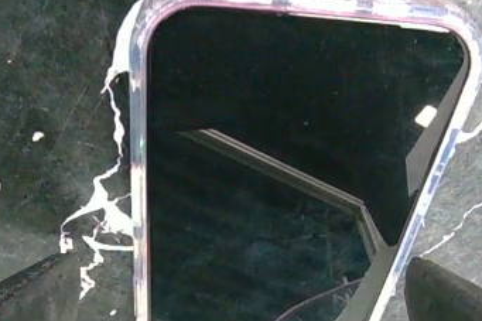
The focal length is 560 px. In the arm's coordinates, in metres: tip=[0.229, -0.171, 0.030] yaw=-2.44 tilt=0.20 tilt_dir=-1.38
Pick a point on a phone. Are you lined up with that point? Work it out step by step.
Phone: at (297, 109)
Going straight down, the gripper lands at: (239, 253)
Error right in the picture ≈ 0.013 m
Error up in the picture ≈ 0.045 m
Picture right, in the arm's axes = (cos(yaw), sin(yaw)) = (cos(-2.44), sin(-2.44)) = (-0.764, -0.645)
Picture up, in the arm's axes = (-sin(yaw), cos(yaw)) = (0.645, -0.764)
Move = error right * picture right + error up * picture up = 0.013 * (-0.764, -0.645) + 0.045 * (0.645, -0.764) = (0.019, -0.043) m
New position = tip + move = (0.229, -0.171) + (0.019, -0.043) = (0.248, -0.214) m
Length of the move = sqrt(0.019^2 + (-0.043)^2) = 0.047 m
Lined up (within 0.02 m)? 0.047 >= 0.02, so no
